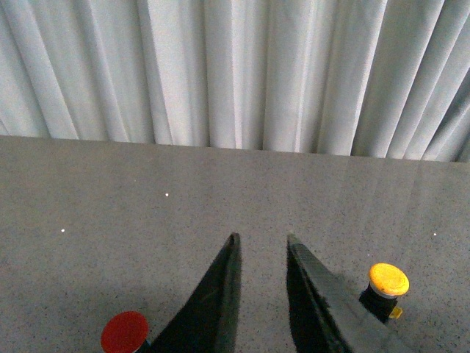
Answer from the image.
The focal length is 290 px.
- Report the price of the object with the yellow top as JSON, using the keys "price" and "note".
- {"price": null, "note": "The price can't be determined from the photo."}
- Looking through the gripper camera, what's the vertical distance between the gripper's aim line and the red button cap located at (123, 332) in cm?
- down by 15.1 cm
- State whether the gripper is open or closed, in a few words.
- Open, with its fingers apart.
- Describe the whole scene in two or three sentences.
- A dark gripper with two fingers reaches in from the bottom of the view over a grey, speckled surface. A round red-topped object is at the lower left, and a black object with a round yellow top is on the right. A pale, pleated curtain hangs behind the surface.
